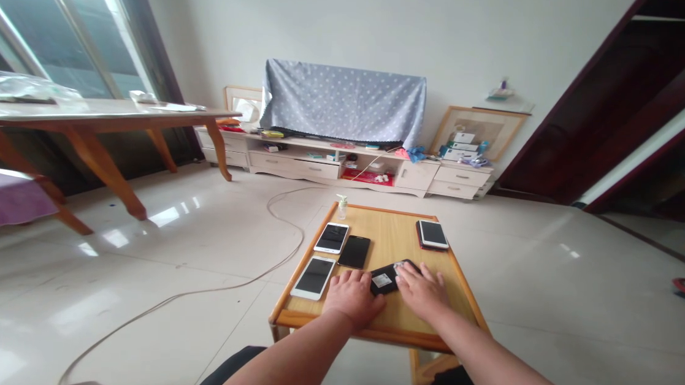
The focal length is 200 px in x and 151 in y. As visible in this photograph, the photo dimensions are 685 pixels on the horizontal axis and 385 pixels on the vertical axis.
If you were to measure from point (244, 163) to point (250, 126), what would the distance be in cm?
50.2

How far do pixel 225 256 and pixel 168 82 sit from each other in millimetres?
2231

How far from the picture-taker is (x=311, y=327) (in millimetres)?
288

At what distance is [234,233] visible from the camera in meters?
1.324

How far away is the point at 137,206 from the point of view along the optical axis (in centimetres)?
141.0

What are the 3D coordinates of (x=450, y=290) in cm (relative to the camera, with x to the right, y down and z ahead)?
(26.2, 31.5, 45.3)

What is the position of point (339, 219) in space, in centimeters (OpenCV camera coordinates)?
(-0.9, 12.8, 71.2)

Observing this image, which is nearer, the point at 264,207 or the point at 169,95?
the point at 264,207

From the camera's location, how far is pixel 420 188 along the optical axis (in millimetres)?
1941

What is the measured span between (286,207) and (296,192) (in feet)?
0.970

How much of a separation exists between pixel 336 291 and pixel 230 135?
2180 millimetres

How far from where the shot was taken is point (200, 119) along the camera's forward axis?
144.6 centimetres

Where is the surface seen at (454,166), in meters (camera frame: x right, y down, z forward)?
(1.020, -0.312, 1.703)

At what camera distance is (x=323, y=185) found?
198.6 centimetres

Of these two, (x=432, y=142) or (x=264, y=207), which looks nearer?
(x=264, y=207)

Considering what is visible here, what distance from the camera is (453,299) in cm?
43.2

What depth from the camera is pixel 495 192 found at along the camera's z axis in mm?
2207

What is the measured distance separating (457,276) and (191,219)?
179.2 centimetres

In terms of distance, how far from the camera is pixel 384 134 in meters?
1.773

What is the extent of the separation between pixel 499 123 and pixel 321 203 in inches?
78.91
